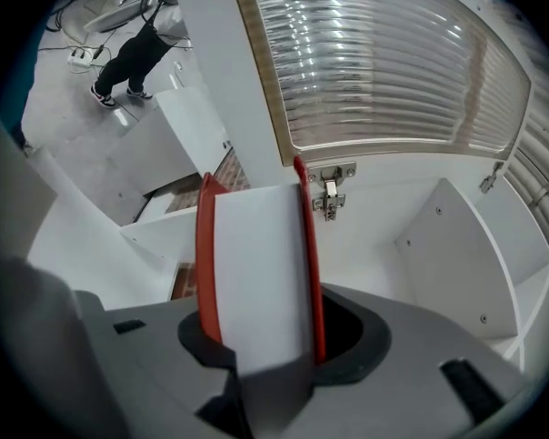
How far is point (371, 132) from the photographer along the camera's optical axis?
112 millimetres

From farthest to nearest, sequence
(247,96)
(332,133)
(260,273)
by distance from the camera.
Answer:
1. (332,133)
2. (247,96)
3. (260,273)

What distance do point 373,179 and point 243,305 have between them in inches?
8.00

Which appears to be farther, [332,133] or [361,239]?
[361,239]

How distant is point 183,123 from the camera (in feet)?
1.965

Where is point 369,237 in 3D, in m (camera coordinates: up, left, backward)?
(-0.044, -0.219, -0.276)

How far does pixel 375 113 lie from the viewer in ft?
0.315

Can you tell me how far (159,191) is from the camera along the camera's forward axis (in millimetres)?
919

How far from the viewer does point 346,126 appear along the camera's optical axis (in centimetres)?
11.1

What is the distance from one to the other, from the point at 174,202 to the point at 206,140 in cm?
48.2

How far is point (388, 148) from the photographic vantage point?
0.394ft

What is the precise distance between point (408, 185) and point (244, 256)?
25.1cm

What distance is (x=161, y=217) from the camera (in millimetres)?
259

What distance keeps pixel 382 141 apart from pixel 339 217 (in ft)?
0.444

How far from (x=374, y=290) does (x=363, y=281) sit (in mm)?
34

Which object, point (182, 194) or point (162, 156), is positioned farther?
point (182, 194)

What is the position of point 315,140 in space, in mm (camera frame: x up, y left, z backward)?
(83, -43, -128)

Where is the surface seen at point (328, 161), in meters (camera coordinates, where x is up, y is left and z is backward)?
(0.067, -0.062, -0.144)

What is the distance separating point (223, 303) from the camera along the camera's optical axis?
0.076m

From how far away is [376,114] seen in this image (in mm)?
97

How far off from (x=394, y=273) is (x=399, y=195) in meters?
0.214

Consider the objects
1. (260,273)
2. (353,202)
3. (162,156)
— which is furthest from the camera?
(162,156)

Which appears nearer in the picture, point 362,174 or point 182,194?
point 362,174
